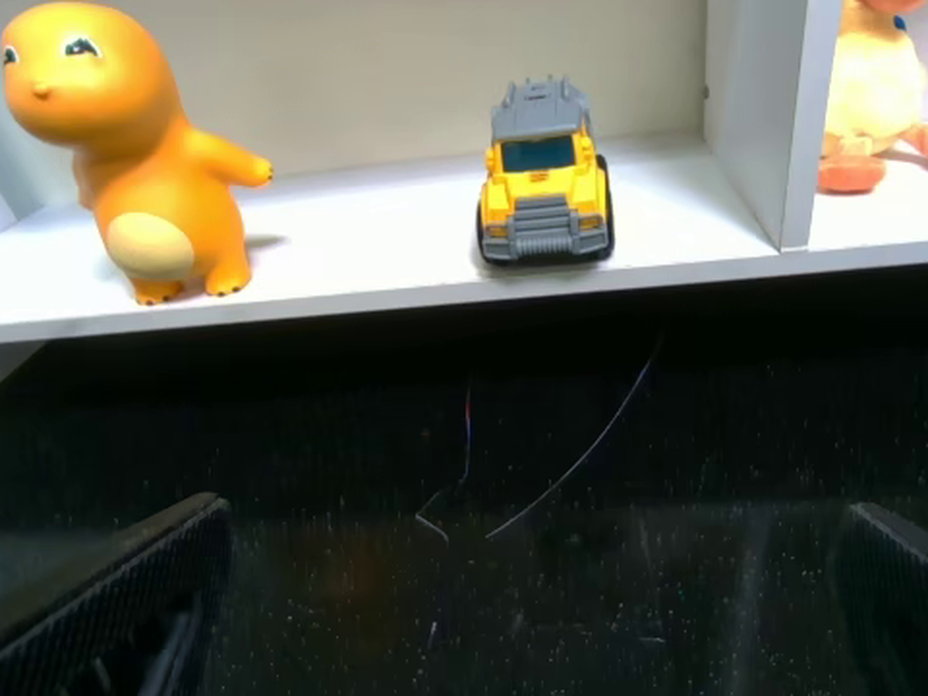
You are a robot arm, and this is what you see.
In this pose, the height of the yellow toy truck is 0.069 m.
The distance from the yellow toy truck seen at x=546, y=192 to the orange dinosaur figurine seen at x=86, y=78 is 0.196 m.
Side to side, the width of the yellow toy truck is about 0.054 m.
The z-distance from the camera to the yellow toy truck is 0.264 m.
